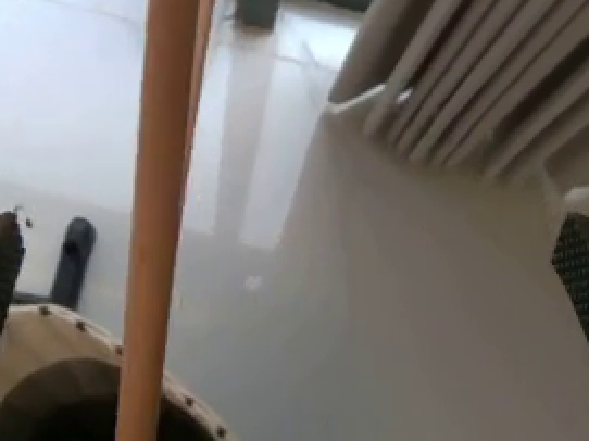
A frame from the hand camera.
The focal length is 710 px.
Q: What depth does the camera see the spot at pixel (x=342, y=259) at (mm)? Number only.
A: 1111
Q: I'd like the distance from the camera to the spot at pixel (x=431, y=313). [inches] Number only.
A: 44.4
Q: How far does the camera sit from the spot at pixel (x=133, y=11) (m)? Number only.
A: 1.066
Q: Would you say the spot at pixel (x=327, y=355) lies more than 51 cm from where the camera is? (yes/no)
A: Yes.
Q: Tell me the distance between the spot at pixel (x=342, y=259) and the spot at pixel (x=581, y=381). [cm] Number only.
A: 43.9
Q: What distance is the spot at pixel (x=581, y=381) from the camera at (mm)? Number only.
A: 1166
